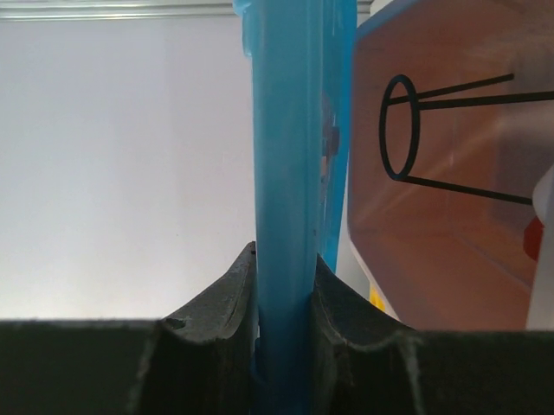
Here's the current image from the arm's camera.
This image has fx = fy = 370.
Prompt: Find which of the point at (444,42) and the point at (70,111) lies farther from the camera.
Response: the point at (70,111)

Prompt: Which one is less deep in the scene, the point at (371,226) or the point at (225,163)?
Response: the point at (371,226)

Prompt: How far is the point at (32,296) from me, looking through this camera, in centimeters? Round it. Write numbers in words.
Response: ninety centimetres

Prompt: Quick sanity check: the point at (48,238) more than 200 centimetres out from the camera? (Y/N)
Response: N

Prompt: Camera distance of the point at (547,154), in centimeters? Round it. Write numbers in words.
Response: twenty-nine centimetres

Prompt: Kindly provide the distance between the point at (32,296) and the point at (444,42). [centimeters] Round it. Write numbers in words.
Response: one hundred centimetres

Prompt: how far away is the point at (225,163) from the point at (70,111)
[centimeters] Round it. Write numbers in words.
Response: thirty-six centimetres

